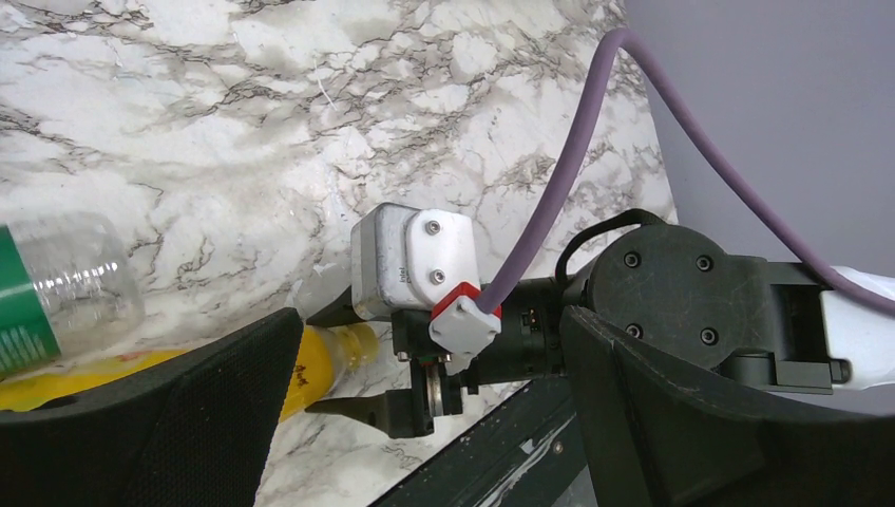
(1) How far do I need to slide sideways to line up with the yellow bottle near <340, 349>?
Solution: left: 0.064 meters
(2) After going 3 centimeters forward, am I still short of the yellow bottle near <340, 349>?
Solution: yes
